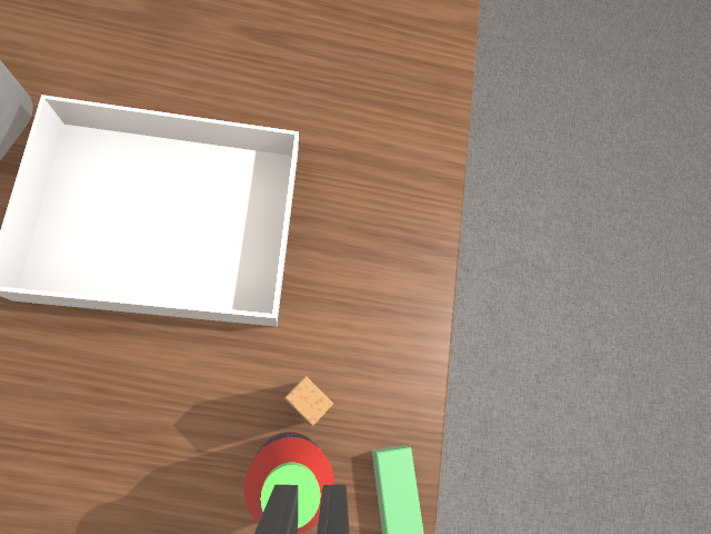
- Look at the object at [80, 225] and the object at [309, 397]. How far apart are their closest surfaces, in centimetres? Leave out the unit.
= 4.7
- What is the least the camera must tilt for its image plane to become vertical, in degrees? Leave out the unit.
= 72
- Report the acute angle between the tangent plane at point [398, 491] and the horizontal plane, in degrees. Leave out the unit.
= 0
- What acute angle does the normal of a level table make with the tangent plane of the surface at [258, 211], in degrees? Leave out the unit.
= 90
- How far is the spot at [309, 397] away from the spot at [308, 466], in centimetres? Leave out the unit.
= 4.1
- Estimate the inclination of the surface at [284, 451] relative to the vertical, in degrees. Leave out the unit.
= 29
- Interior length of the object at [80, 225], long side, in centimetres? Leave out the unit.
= 18.9
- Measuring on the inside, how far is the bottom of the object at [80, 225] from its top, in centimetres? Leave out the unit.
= 3.5
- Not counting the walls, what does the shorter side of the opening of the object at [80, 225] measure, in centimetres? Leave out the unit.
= 14.6
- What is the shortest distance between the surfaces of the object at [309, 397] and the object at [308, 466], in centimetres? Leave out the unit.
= 0.9
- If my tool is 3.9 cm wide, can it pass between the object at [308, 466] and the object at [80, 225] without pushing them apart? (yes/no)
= yes
